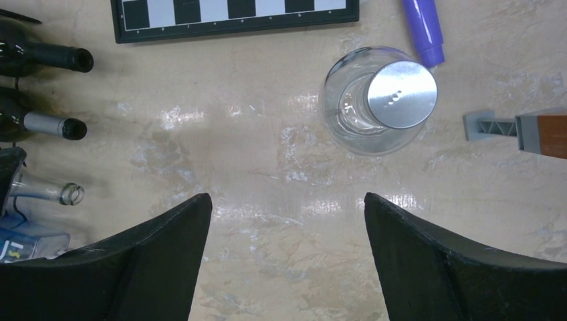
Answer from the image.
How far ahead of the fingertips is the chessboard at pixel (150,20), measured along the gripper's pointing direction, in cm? 30.9 cm.
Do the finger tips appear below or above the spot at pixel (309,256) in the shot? Above.
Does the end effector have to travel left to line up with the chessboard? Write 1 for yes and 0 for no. 1
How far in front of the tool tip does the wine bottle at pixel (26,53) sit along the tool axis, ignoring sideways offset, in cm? 26.5 cm.
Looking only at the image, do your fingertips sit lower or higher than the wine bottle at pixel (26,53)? Lower.
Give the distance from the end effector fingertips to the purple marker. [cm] 29.4 cm.
